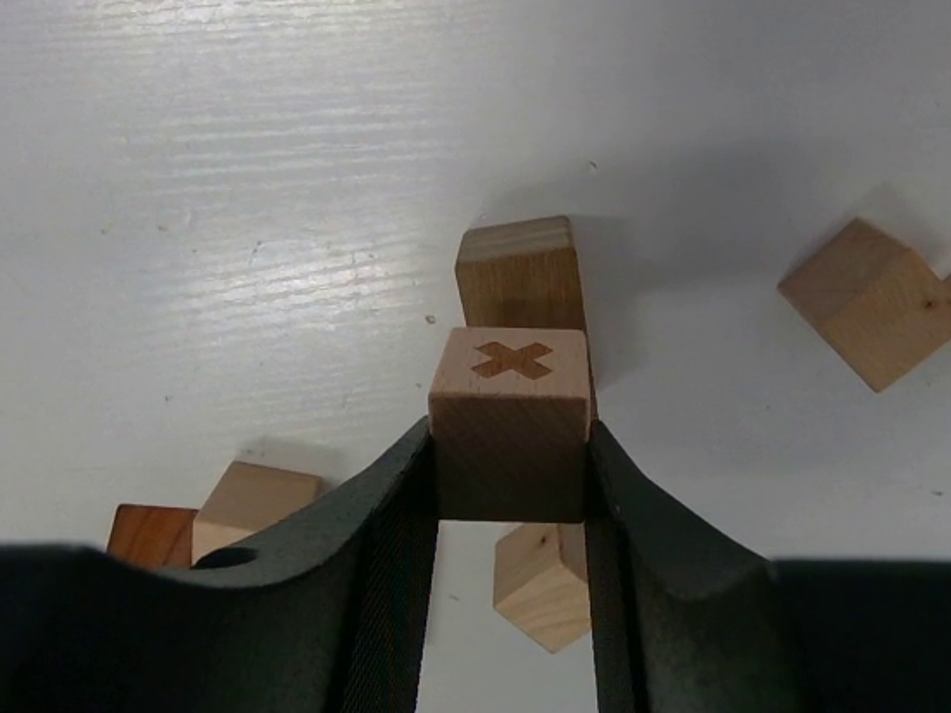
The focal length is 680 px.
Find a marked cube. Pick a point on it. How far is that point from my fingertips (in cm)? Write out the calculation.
Where the fingertips would meet: pixel (512, 426), depth ≈ 14.9 cm
Marked cube: pixel (865, 290), depth ≈ 16.8 cm
Forward = object depth - fingertip depth = 16.8 - 14.9 = 1.9 cm
Right of the fingertips ≈ 8.7 cm
Down from the fingertips ≈ -3.1 cm
Distance = sqrt(forward^2 + right^2 + down^2) = sqrt(1.9^2 + 8.7^2 + (-3.1)^2) = 9.4 cm
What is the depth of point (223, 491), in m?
0.209
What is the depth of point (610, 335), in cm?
20.4
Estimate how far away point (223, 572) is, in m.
0.065
